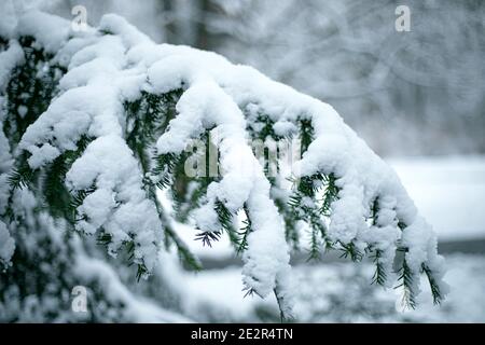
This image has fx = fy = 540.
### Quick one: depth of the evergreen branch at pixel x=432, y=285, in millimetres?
The depth is 823 mm.

